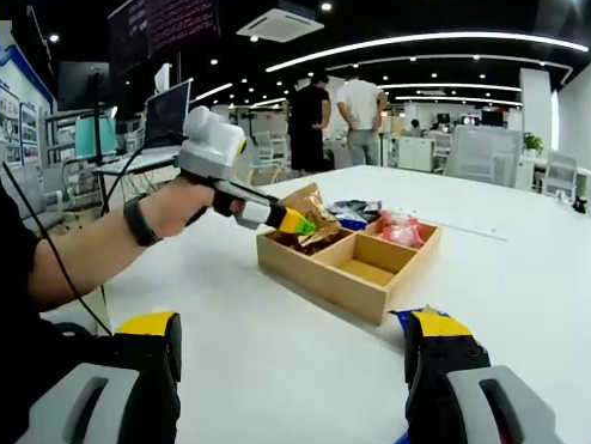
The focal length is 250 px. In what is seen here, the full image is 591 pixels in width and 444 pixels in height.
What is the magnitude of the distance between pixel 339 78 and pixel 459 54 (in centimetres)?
294.8

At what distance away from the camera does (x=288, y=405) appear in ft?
0.525

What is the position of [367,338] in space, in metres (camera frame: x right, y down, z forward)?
(0.071, 0.116, 0.225)

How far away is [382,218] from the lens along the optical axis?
0.384 meters

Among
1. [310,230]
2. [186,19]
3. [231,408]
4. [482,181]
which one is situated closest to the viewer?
[231,408]

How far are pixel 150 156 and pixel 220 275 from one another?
65.0 centimetres

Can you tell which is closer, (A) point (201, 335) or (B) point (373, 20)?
(A) point (201, 335)

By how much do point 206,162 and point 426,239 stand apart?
336mm

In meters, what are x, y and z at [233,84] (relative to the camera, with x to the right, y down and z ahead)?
(-1.431, -3.154, 5.073)

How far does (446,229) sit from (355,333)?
0.343 meters

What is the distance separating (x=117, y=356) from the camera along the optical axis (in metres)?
0.064

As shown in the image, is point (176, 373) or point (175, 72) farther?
point (175, 72)

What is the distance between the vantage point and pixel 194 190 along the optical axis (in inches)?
10.50

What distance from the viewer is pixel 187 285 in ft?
1.051

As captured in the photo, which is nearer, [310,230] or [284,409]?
[284,409]

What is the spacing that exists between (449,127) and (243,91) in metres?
4.966

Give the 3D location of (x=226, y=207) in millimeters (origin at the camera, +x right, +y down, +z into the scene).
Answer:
(-79, -16, 282)

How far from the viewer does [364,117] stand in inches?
102.44

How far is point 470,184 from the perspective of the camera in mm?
808

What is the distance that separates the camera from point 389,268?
32.5 centimetres

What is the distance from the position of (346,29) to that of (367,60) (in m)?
1.521

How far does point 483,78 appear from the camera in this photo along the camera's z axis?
13.906 ft

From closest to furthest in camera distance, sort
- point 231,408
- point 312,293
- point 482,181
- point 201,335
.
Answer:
point 231,408, point 201,335, point 312,293, point 482,181
